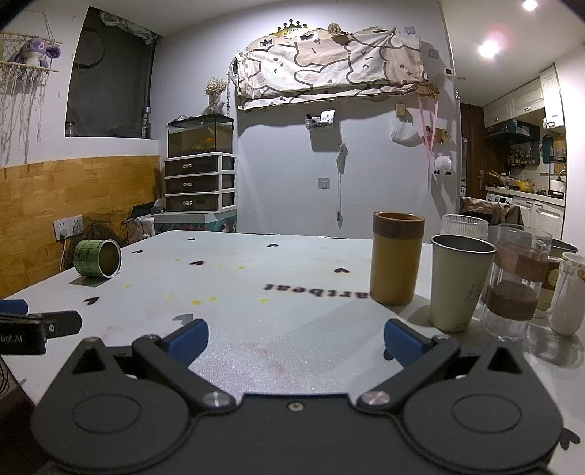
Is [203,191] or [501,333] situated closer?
[501,333]

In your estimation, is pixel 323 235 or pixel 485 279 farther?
pixel 323 235

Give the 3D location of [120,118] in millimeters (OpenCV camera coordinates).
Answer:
(-1008, -765, 1151)

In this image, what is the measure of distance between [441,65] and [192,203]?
1.385 meters

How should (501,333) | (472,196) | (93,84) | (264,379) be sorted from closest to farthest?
(264,379) < (501,333) < (93,84) < (472,196)

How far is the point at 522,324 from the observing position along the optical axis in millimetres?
227

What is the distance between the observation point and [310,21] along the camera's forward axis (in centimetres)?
101.8

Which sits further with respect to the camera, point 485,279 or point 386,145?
point 386,145

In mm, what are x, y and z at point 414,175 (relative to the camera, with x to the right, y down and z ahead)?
(534, -360, 1133)

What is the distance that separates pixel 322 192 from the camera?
1.273 metres

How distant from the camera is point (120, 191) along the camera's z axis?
117.1cm

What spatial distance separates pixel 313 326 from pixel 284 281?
5.57 inches

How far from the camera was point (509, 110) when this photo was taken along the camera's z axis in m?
1.853

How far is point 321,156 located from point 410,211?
1.607 ft

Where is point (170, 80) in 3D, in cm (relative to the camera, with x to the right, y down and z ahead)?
(-78.2, -105.6, 128.2)

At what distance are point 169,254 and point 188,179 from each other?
739 millimetres

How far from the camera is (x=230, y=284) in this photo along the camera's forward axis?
42.3 centimetres

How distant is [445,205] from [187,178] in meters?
1.229

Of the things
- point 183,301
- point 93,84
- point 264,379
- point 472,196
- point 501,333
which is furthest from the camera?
point 472,196

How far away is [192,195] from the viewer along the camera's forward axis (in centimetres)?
120.4

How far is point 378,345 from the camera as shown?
263 millimetres

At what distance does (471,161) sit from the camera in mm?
2680

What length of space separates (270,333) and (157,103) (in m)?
1.694
